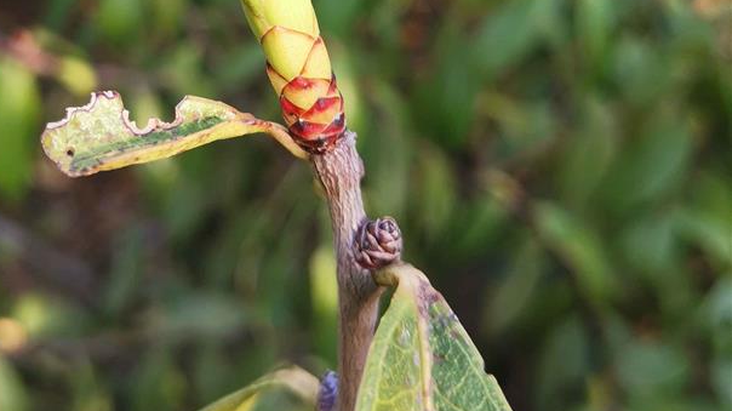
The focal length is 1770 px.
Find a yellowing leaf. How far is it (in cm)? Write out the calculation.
Pixel: (146, 142)
Edges: (41, 142), (279, 126)
Size in pixels = √((279 - 41)² + (142 - 126)²) = 239 px
Physical size ≈ 2.4 cm
Distance = focal length · physical size / size in pixels = 1770 · 2.4 / 239 = 17.8 cm
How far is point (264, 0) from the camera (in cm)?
17.4
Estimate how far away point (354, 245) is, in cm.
18.1
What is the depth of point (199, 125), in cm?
18.0
